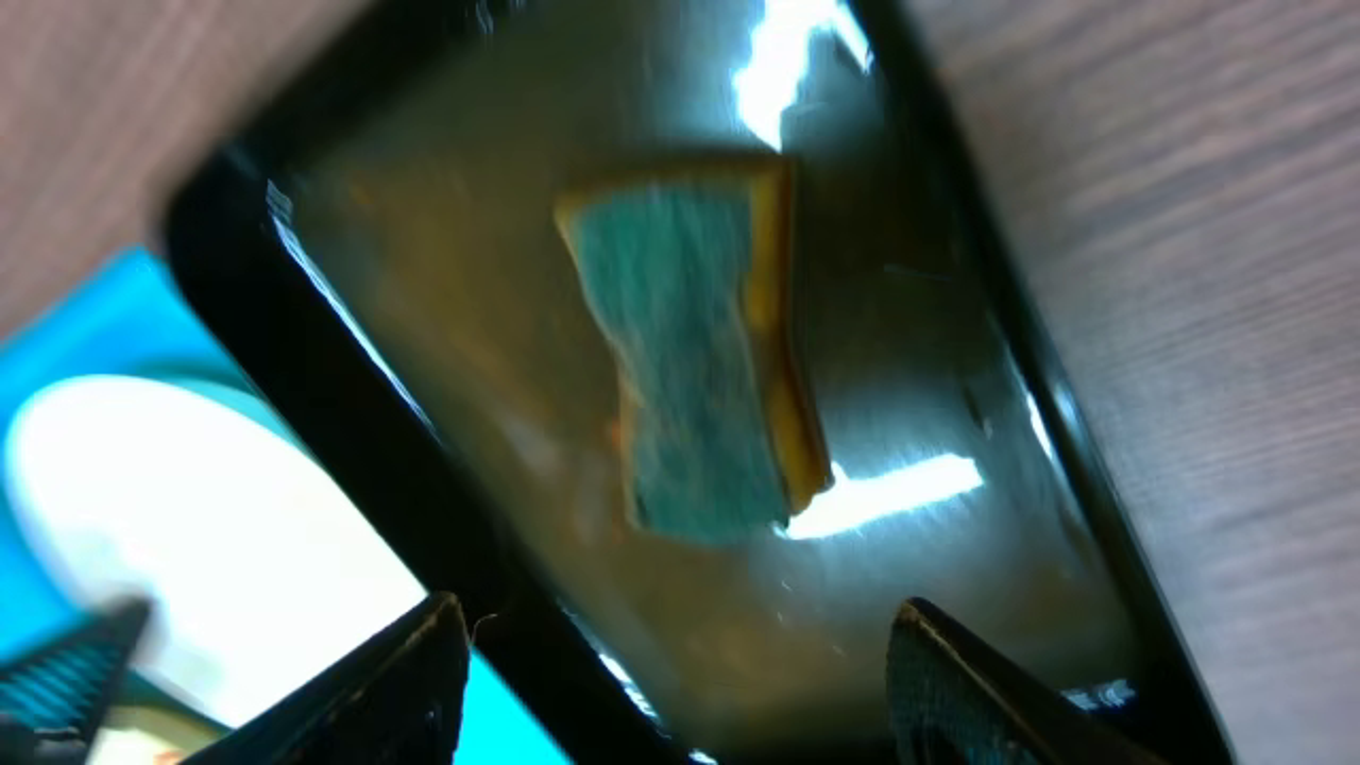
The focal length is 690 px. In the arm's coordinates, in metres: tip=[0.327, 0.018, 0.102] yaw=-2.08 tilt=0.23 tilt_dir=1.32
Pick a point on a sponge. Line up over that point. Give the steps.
Sponge: at (676, 232)
Going straight down, the gripper lands at: (750, 370)
Error right in the picture: about -0.017 m
Error up in the picture: about 0.034 m
Picture right, in the arm's axes = (cos(yaw), sin(yaw)) = (cos(-2.08), sin(-2.08)) = (-0.487, -0.873)
Picture up, in the arm's axes = (-sin(yaw), cos(yaw)) = (0.873, -0.487)
Move = error right * picture right + error up * picture up = -0.017 * (-0.487, -0.873) + 0.034 * (0.873, -0.487) = (0.038, -0.002) m
Goal = tip + move = (0.327, 0.018) + (0.038, -0.002) = (0.365, 0.016) m
Distance to move = sqrt(0.038^2 + (-0.002)^2) = 0.038 m
Already lined up (within 0.02 m)? 0.038 >= 0.02, so no
